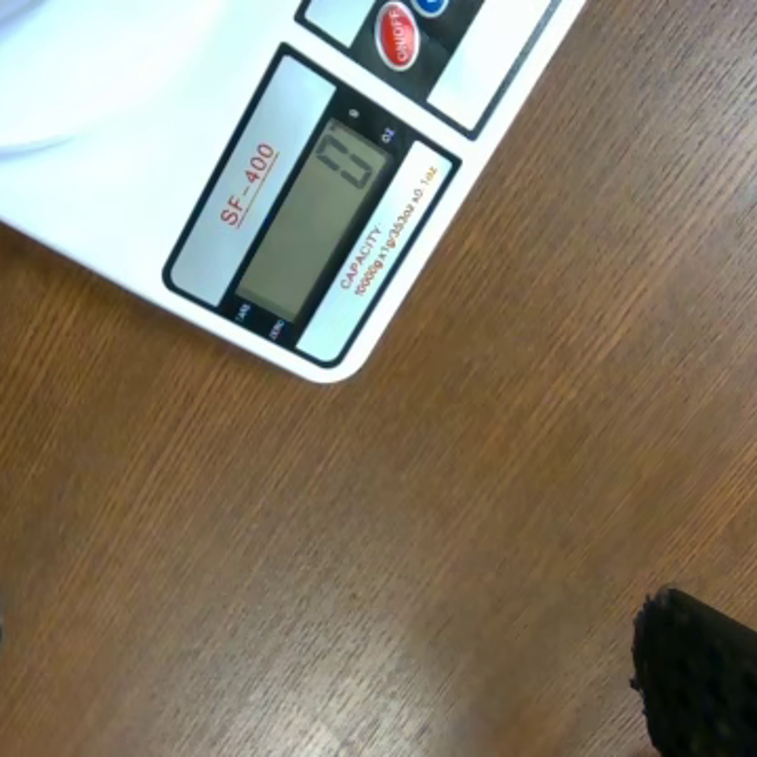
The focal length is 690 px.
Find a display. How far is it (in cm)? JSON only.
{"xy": [339, 175], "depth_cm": 17.9}
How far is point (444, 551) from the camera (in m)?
0.235
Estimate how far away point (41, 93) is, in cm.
15.5
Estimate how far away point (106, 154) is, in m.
0.169
